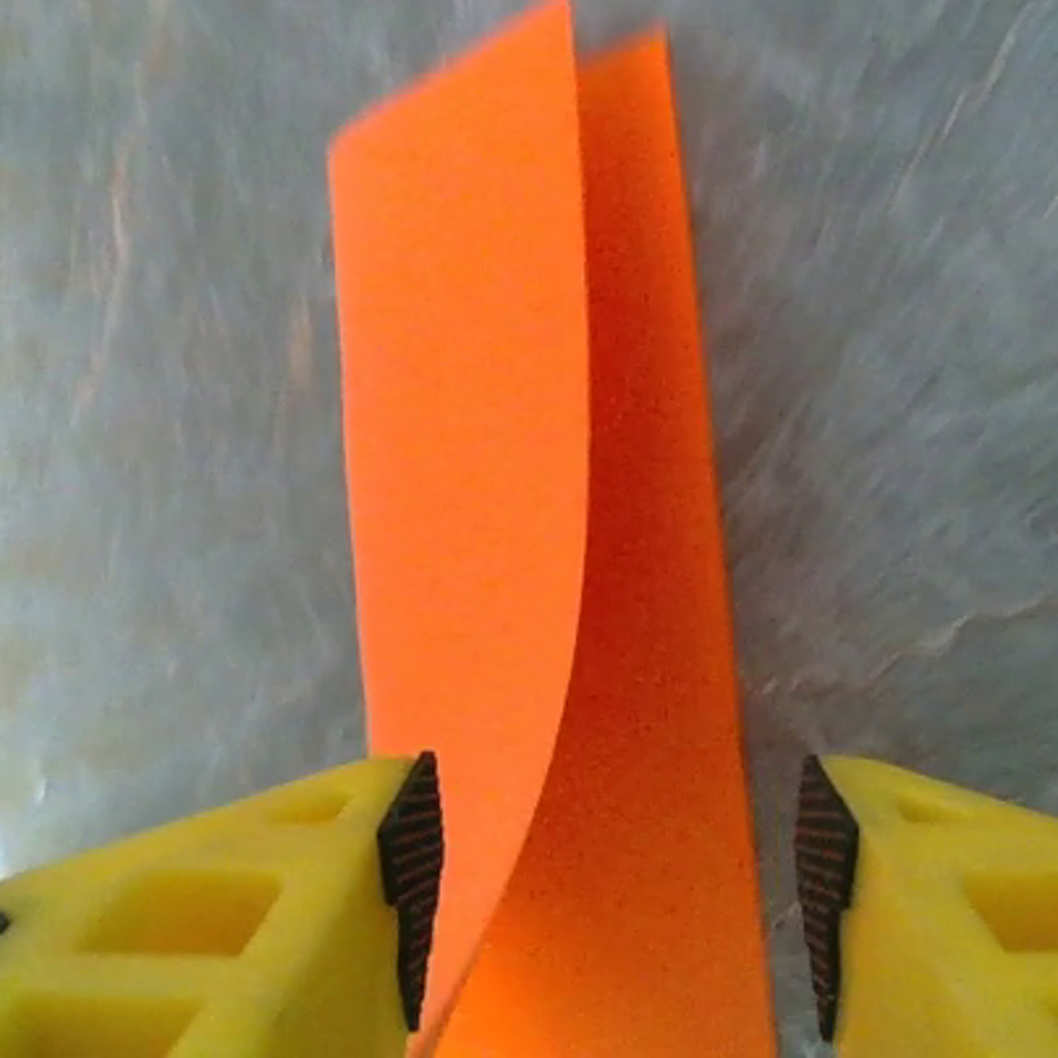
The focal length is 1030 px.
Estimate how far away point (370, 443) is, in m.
0.199
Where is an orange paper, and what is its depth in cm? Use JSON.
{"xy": [530, 443], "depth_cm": 16.2}
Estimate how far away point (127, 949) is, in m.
0.067
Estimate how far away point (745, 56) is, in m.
0.131
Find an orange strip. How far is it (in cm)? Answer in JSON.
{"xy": [454, 182], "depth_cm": 16.9}
